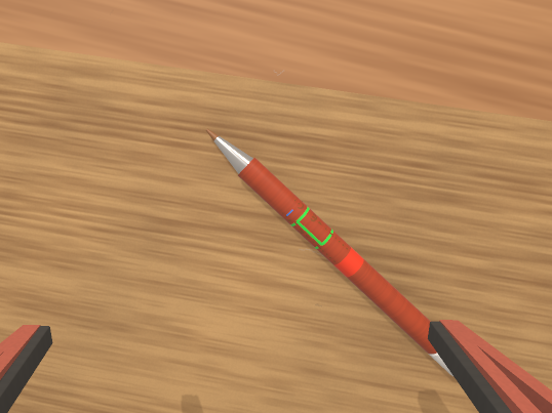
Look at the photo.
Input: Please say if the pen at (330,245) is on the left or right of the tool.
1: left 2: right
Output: 2: right
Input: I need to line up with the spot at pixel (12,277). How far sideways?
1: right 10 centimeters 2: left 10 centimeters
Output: 2: left 10 centimeters
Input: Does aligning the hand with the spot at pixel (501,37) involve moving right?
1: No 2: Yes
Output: 2: Yes
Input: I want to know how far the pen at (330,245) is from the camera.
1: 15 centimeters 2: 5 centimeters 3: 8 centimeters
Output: 1: 15 centimeters
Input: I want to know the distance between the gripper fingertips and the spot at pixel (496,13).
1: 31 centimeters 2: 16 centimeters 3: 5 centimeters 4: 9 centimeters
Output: 2: 16 centimeters
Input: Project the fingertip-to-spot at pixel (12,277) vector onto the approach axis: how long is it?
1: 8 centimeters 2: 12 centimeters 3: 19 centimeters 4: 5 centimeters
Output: 1: 8 centimeters
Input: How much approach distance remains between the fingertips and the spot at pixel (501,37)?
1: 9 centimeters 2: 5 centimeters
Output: 1: 9 centimeters
